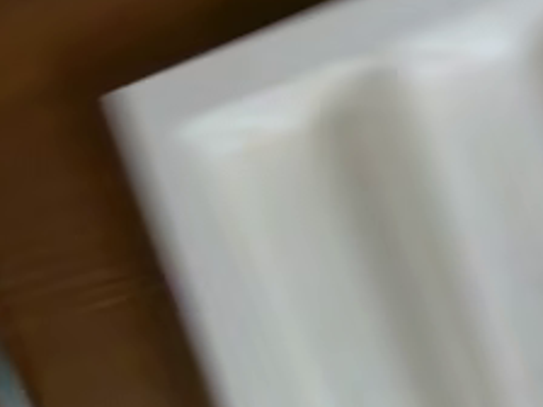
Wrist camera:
Question: I want to know how far the spot at (115, 20) is from the spot at (263, 267). I need it in centimetres. Return JSON.
Answer: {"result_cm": 12.2}

Question: Next, the distance between the spot at (330, 352) and the spot at (132, 359). I need it in centimetres. Return JSON.
Answer: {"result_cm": 8.5}

Question: How far is the spot at (369, 23) from where the picture was taken? I need it in centimetres. Return JSON.
Answer: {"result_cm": 27.3}

Question: Give an estimate of the distance between the spot at (52, 386) and the spot at (122, 61). I need it in centimetres. Return JSON.
Answer: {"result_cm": 14.7}

